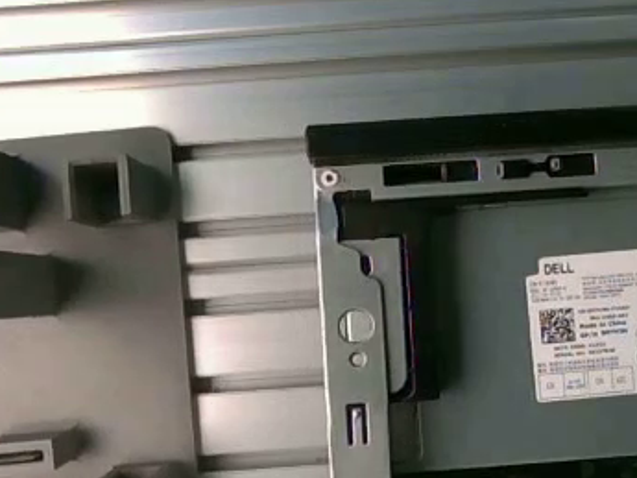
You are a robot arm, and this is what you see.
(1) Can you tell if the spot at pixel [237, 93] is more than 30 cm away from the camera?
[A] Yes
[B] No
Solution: [A]
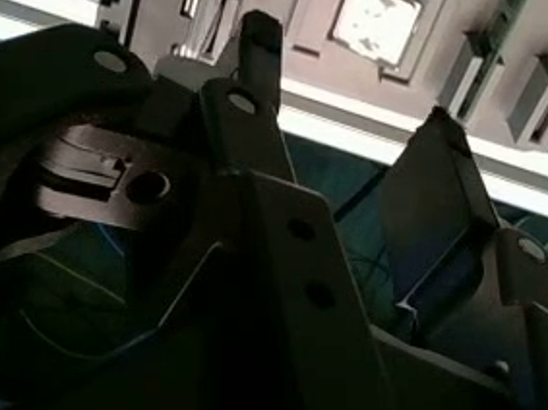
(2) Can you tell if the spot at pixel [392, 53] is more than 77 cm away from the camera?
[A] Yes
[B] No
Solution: [B]
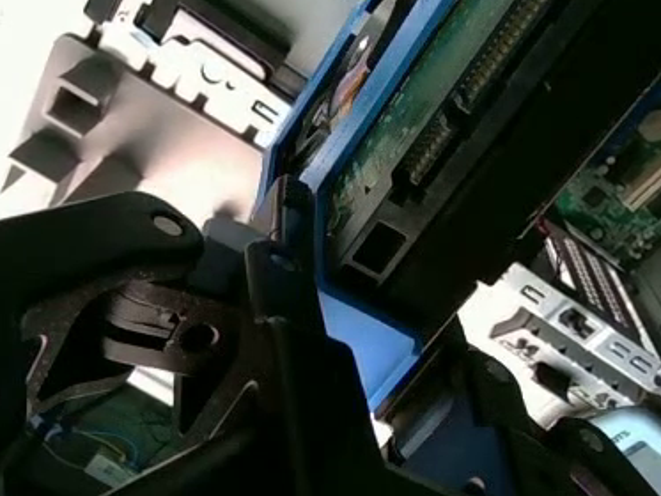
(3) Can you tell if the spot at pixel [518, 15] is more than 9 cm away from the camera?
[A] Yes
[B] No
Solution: [A]
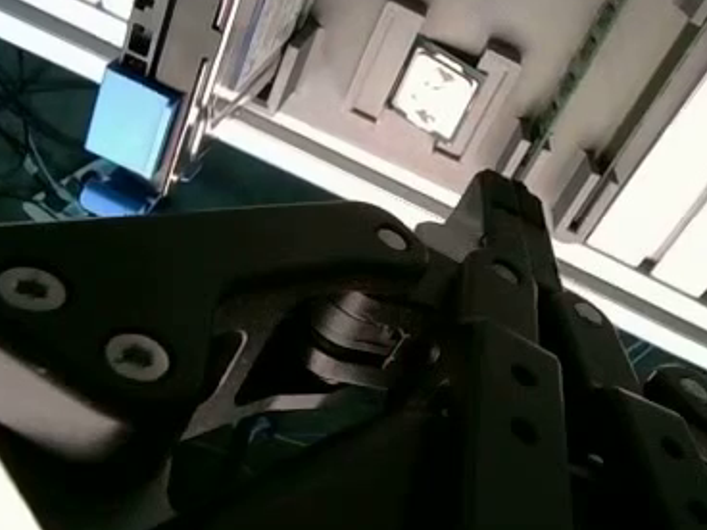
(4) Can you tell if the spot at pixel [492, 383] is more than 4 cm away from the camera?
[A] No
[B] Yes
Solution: [B]
